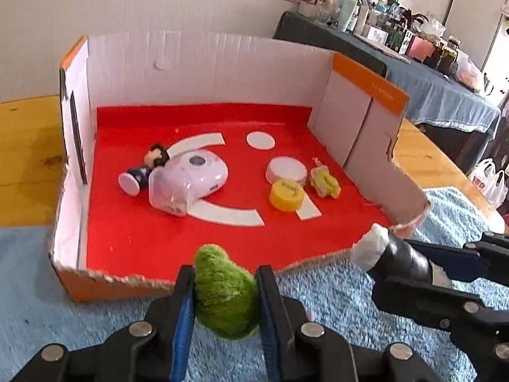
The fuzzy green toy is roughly 2.3 cm across.
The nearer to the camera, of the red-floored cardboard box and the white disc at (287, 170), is the red-floored cardboard box.
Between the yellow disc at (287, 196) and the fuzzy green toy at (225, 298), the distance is 15.9 cm.
